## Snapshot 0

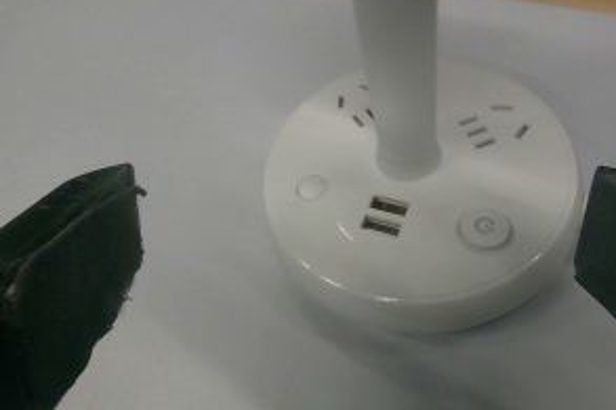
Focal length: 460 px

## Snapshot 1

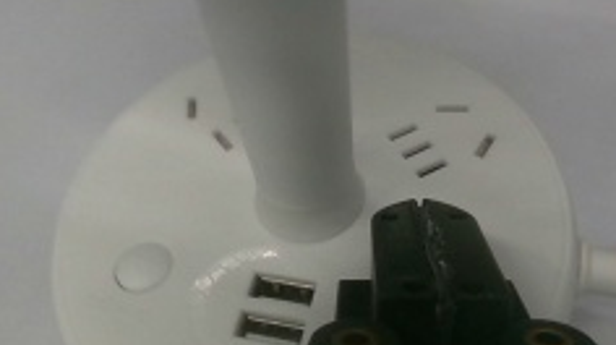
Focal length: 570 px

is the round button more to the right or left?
left

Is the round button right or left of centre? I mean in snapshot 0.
right

